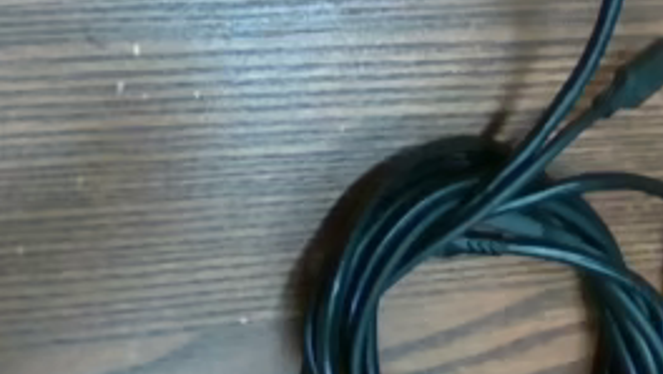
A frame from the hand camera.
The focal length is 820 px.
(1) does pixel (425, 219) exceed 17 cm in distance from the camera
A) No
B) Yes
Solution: B
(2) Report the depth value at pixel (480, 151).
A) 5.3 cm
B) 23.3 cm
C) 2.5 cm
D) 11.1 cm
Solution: B
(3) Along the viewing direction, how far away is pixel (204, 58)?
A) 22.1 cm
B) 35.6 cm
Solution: A
